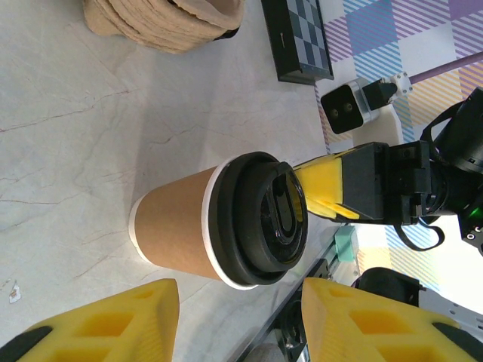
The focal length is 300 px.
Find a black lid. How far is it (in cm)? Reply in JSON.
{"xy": [257, 216], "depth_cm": 16.5}
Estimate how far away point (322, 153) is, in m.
0.622
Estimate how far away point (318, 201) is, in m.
0.232
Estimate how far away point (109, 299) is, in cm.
7.5
